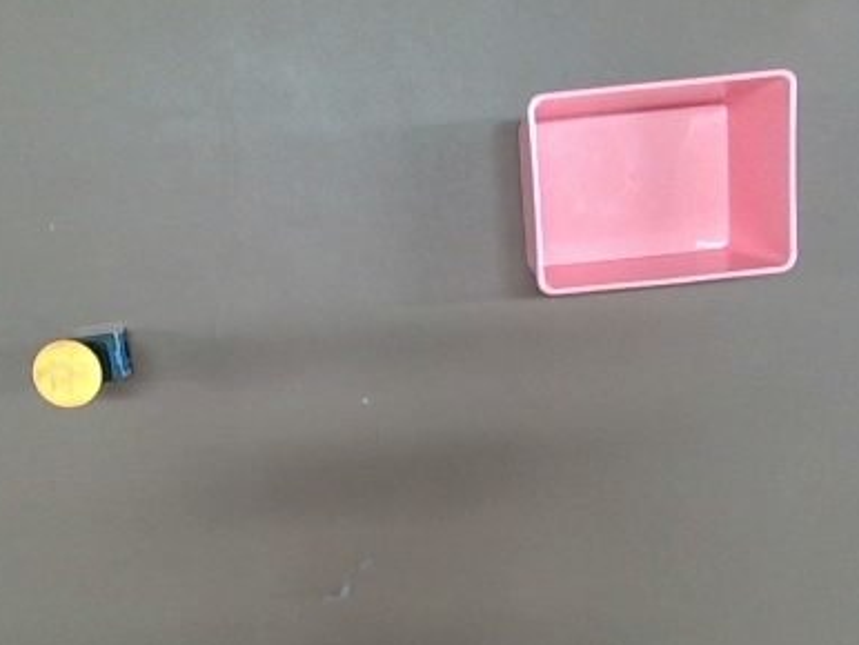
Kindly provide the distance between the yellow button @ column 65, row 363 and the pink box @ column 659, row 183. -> 0.375 m
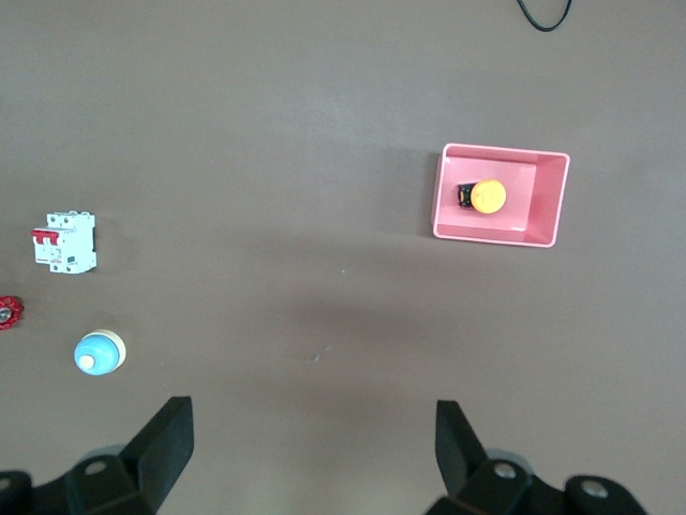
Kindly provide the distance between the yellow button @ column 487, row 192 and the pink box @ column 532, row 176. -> 0.116 m
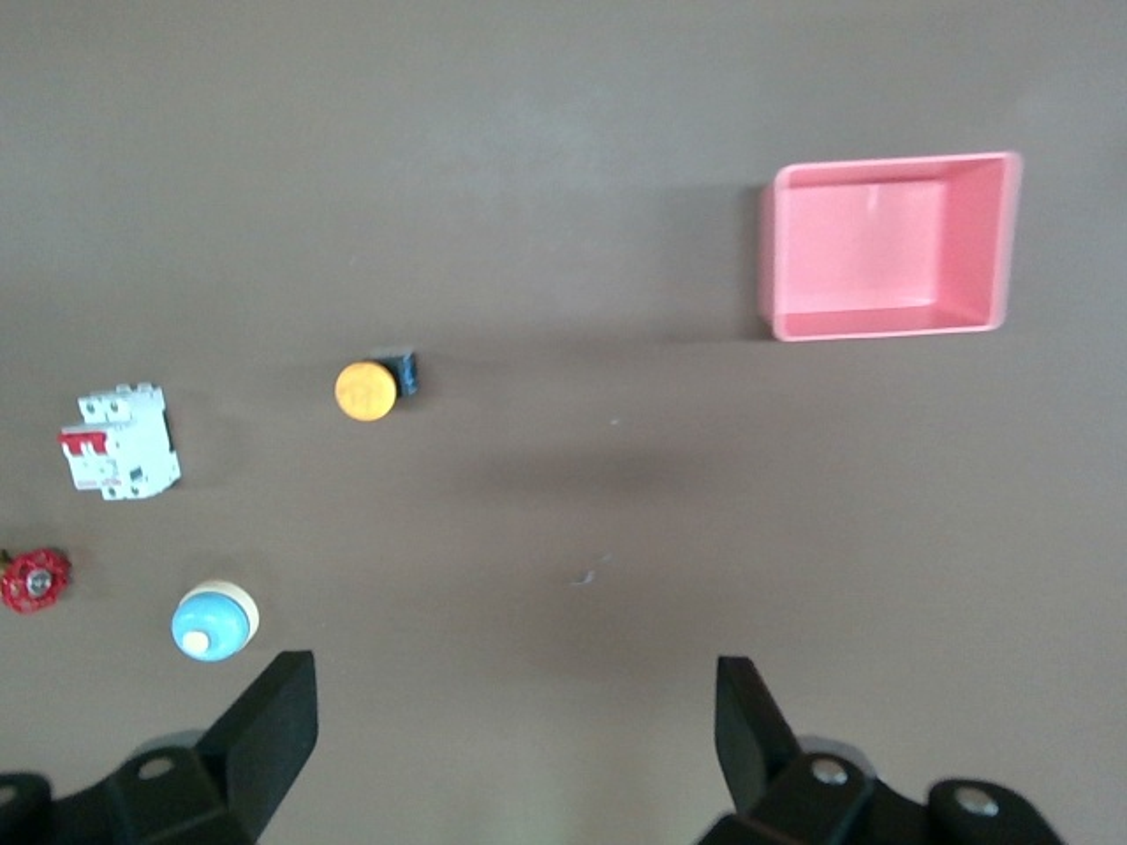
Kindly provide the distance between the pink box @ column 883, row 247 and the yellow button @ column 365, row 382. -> 0.377 m
